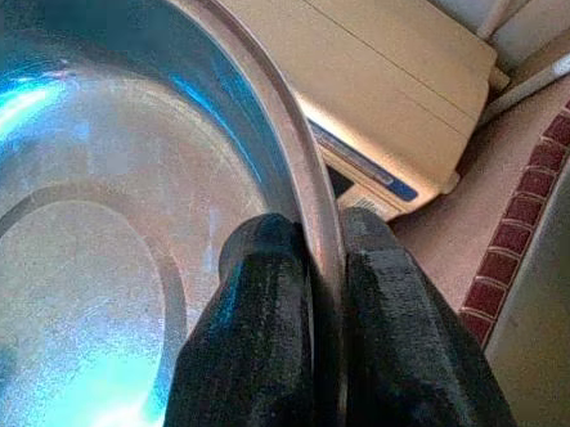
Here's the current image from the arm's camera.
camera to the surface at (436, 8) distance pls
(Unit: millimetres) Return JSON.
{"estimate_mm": 417}
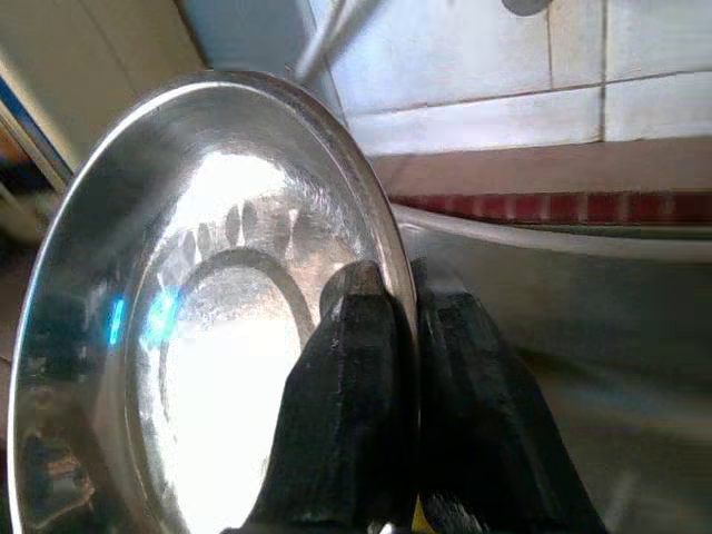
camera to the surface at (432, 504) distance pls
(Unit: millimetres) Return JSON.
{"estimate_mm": 66}
